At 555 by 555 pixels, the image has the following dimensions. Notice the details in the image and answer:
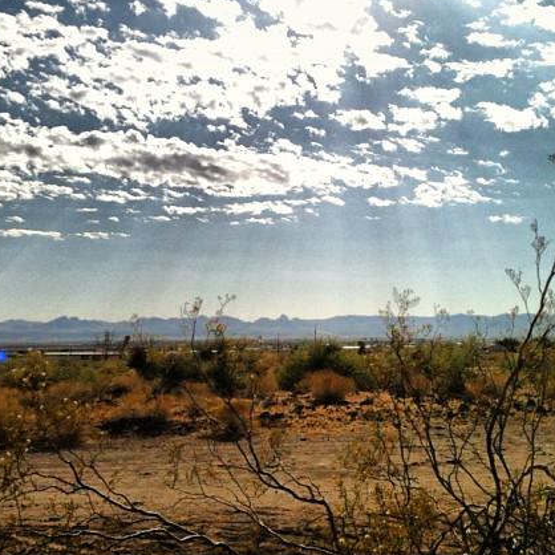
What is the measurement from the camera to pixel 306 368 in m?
15.7

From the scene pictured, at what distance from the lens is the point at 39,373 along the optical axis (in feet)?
12.7

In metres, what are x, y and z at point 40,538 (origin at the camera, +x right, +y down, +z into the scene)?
(-1.69, 1.86, 4.55)

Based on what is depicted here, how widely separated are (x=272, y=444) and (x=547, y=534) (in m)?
2.53

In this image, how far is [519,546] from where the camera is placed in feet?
10.2

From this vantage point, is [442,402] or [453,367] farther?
[453,367]

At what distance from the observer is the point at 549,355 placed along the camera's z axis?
4140 mm

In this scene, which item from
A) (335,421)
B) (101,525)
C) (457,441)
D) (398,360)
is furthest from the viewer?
(335,421)

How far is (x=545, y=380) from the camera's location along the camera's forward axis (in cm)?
361

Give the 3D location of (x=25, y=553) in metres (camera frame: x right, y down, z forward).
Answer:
(-1.67, 1.83, 4.26)

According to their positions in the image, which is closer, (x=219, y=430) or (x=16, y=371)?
(x=16, y=371)

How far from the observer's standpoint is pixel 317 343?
55.9 ft

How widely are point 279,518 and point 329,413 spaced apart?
6480 mm

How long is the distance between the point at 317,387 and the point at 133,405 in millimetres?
4012

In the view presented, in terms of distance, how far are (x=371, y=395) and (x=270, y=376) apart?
2.95 metres

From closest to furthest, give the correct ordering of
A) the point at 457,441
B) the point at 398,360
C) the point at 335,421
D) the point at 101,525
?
1. the point at 398,360
2. the point at 101,525
3. the point at 457,441
4. the point at 335,421

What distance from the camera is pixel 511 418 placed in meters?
10.5

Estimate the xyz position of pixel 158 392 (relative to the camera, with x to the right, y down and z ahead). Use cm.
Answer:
(-245, 237, 1295)

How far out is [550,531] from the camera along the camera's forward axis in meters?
3.33

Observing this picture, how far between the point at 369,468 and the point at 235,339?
3.23 meters

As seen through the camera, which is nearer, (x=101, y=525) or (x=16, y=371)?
(x=16, y=371)

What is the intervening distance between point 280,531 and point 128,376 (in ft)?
35.7

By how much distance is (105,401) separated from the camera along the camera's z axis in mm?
12500
